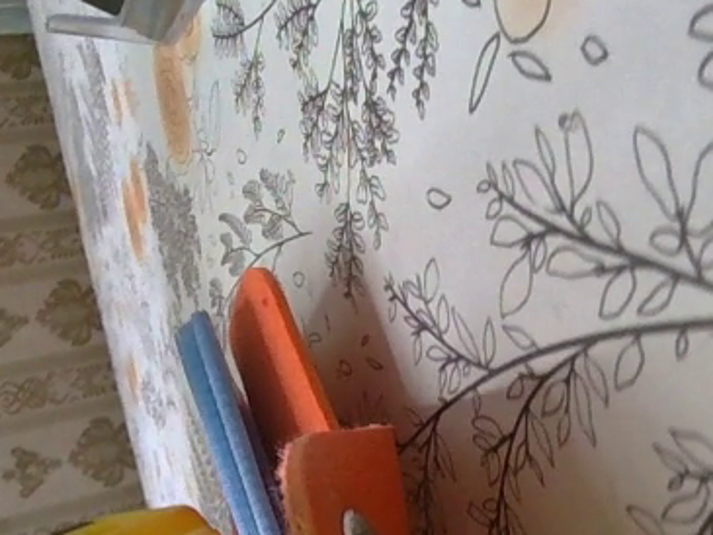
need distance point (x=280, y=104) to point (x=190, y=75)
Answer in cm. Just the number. 7.1
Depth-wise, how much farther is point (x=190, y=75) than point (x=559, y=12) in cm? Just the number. 13.5
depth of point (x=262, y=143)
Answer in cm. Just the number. 15.8
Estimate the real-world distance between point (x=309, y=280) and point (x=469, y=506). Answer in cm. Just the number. 5.9
